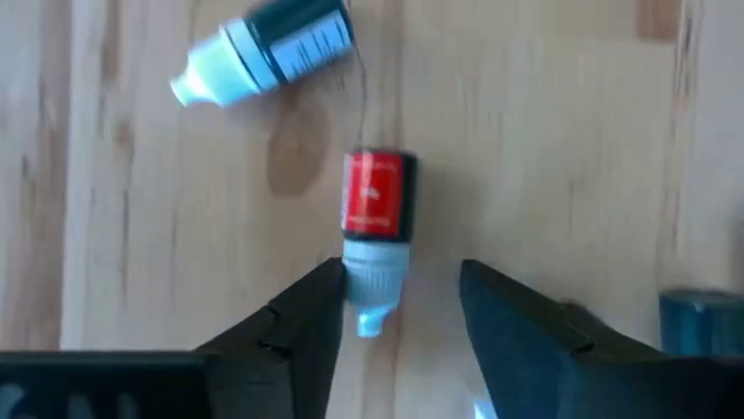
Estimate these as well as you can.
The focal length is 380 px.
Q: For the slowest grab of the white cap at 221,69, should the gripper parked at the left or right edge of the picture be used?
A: Right.
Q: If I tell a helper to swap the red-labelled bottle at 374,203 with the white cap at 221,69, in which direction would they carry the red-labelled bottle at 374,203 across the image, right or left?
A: Left.
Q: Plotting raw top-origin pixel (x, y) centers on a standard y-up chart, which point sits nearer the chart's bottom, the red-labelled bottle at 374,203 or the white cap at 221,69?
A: The white cap.
